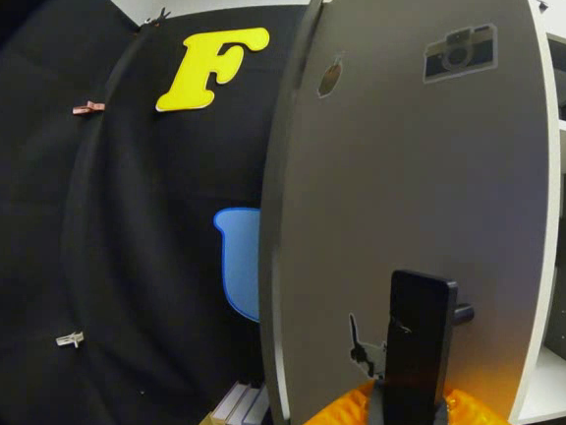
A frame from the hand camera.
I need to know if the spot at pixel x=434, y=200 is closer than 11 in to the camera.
yes
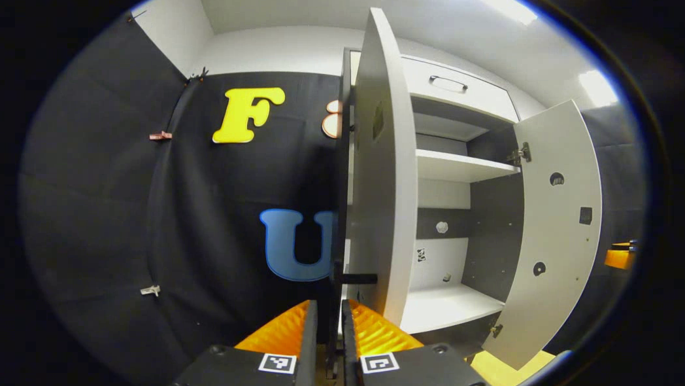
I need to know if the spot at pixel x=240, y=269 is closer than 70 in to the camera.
yes
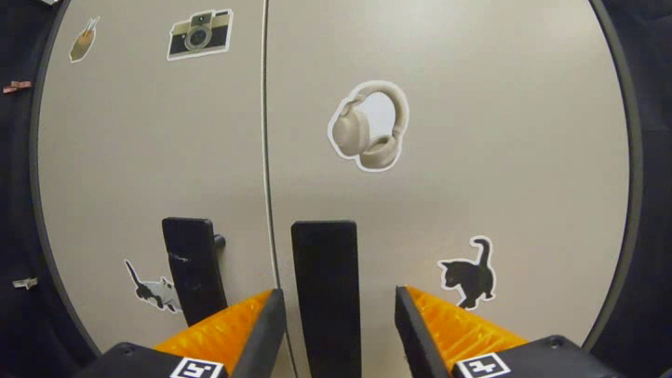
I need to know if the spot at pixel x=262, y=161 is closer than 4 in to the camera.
no
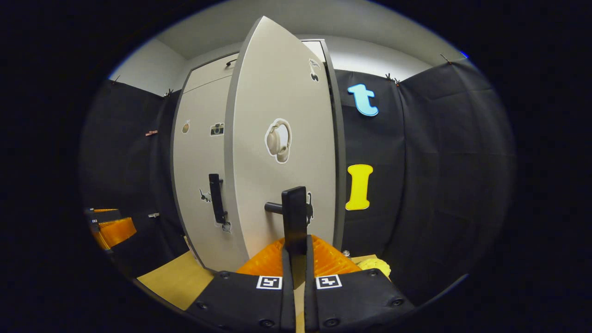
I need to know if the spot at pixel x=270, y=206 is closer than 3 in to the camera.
no
